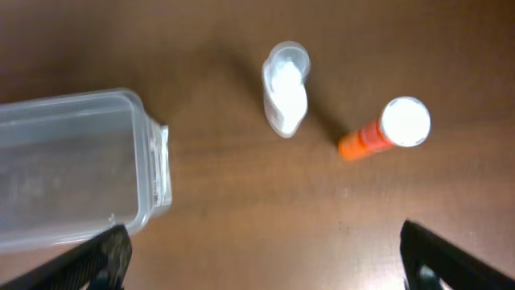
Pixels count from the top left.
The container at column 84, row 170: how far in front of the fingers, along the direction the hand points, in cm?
approximately 21.8 cm
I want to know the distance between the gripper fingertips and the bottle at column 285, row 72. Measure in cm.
approximately 14.4 cm
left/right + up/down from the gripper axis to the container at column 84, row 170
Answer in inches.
left 8.7 in, down 3.9 in
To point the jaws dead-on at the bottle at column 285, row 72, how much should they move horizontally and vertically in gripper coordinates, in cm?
right 2.3 cm, up 3.8 cm
